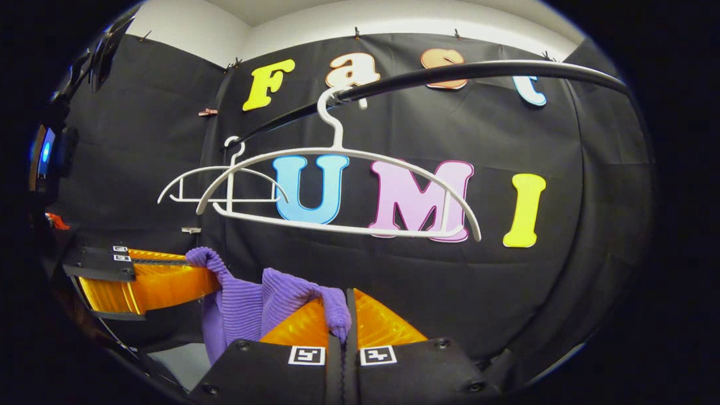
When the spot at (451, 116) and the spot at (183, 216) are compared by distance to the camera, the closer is the spot at (451, 116).
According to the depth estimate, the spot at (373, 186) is 727mm from the camera.
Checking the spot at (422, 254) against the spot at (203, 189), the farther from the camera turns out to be the spot at (203, 189).
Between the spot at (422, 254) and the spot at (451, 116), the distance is 565mm.
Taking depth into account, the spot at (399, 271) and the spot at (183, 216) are 1089mm apart.
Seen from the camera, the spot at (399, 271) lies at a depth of 702mm.
